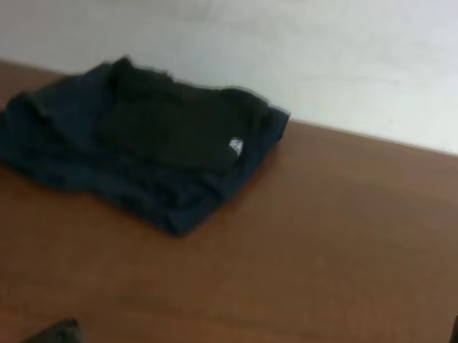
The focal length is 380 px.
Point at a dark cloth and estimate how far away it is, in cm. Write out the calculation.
Location: (180, 125)
Opposite edges: (115, 104), (246, 140)
Size in the image = √((246 - 115)² + (140 - 104)²) = 136 px
Actual size ≈ 14.6 cm
Depth = focal length · actual size / size in the image = 380 · 14.6 / 136 = 40.8 cm
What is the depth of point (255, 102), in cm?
46.9
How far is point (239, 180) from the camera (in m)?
0.39
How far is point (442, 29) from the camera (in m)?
0.49
